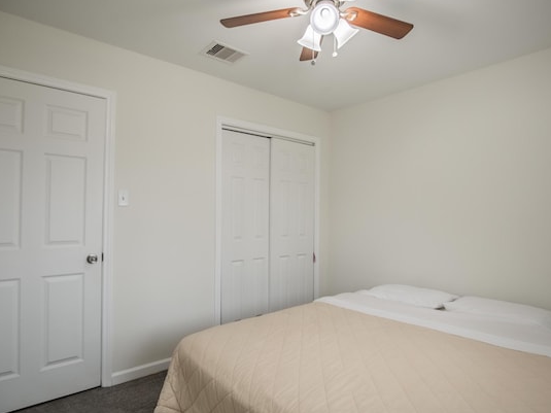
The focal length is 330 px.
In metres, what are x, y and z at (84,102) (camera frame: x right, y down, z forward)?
(-1.33, -0.73, 2.34)

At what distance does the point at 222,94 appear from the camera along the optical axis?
3018 millimetres

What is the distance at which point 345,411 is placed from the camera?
117 centimetres

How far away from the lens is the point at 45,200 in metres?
2.19

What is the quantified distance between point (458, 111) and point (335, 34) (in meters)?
1.61

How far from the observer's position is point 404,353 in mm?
1618

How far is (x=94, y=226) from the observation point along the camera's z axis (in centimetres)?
237

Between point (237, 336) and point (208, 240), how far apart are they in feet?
3.96

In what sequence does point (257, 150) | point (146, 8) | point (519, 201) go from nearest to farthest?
point (146, 8), point (519, 201), point (257, 150)

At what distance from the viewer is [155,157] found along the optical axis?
2.63 m

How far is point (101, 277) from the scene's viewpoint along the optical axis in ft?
7.82

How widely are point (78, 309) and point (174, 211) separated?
95 centimetres

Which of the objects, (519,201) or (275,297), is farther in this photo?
(275,297)

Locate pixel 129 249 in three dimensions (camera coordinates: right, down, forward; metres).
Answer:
(-1.10, 0.32, 2.50)

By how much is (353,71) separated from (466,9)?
3.17 feet

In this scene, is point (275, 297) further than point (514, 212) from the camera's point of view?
Yes

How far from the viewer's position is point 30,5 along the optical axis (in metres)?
1.99

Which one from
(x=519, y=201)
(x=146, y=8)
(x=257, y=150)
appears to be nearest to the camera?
(x=146, y=8)

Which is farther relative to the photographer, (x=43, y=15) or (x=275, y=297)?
(x=275, y=297)

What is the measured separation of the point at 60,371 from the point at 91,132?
1.63m

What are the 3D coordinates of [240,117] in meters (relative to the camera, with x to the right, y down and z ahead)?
(-0.33, -0.84, 3.13)

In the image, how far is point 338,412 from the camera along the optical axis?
1166 millimetres

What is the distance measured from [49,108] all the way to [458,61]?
299 centimetres
